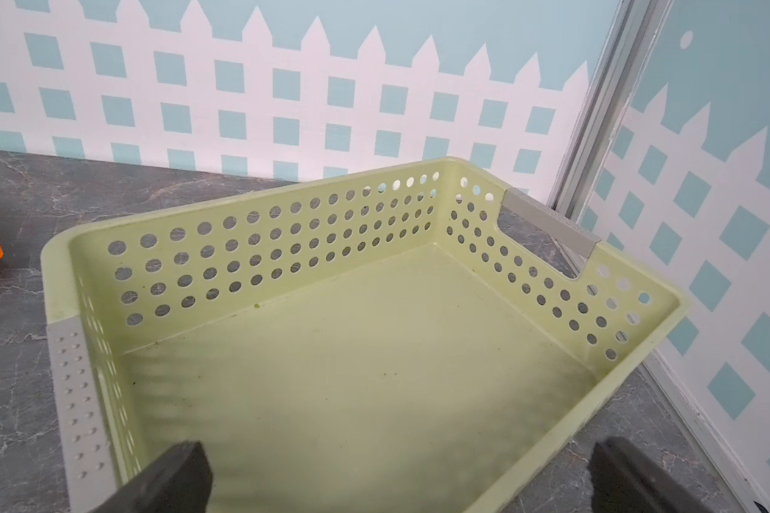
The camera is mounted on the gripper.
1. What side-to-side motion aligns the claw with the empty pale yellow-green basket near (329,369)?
left 4.7 cm
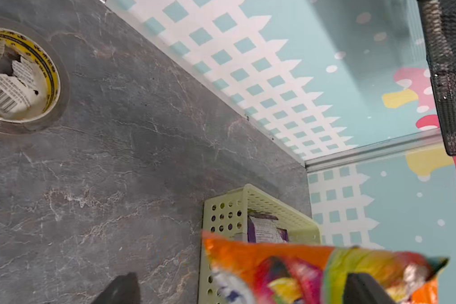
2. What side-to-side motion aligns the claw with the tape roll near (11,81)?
left 19.5 cm
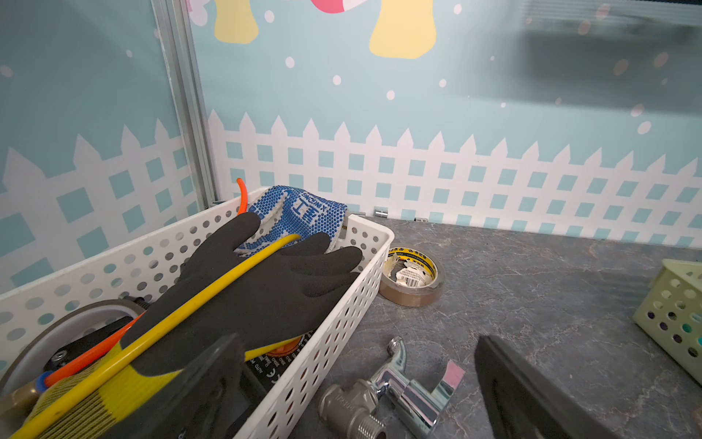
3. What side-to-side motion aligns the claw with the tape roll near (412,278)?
right 7.8 cm
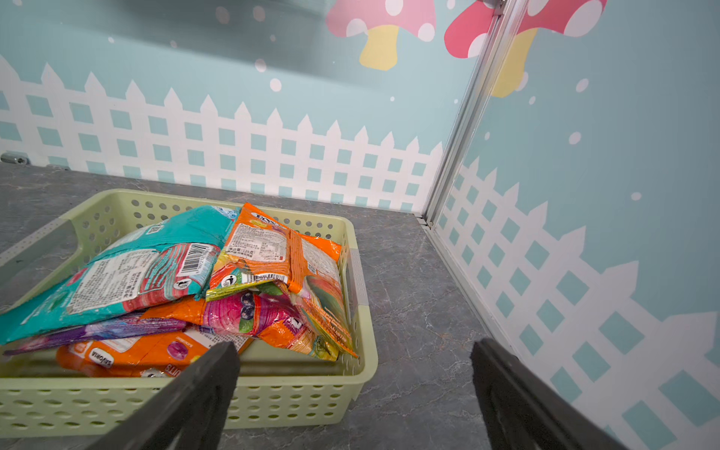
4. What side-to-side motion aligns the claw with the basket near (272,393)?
left 5.9 cm
